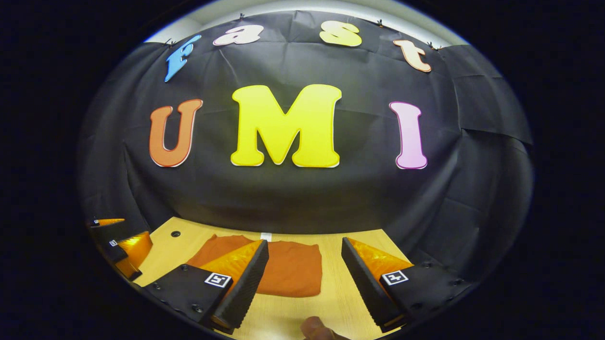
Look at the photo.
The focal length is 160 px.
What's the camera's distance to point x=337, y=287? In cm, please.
32.8
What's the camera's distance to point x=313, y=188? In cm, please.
50.6
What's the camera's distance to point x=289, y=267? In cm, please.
40.7
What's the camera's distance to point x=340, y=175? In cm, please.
49.9
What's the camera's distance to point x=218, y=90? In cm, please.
41.5
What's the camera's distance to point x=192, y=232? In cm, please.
53.5
